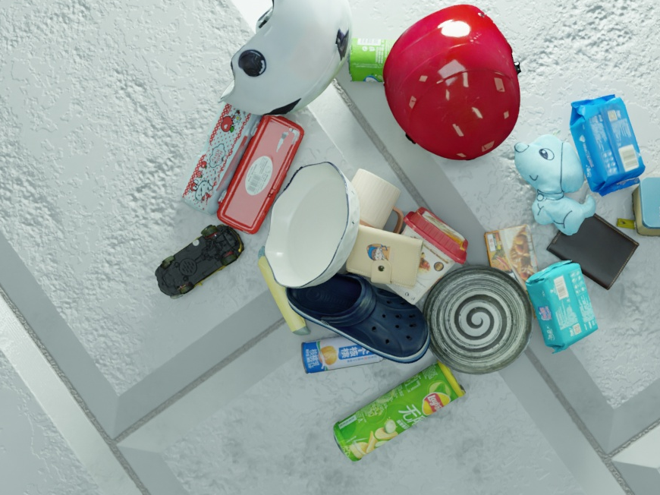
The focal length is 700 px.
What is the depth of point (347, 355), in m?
1.115
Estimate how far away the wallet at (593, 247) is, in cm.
114.3
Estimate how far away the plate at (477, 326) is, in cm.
111.6
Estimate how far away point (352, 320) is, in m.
1.050
